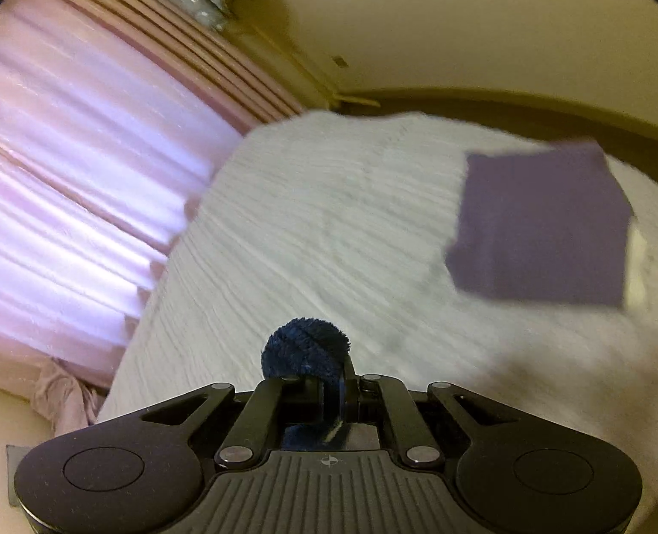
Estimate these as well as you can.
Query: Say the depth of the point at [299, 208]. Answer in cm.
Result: 74
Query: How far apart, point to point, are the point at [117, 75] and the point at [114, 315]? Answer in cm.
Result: 130
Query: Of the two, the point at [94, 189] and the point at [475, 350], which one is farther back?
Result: point at [94, 189]
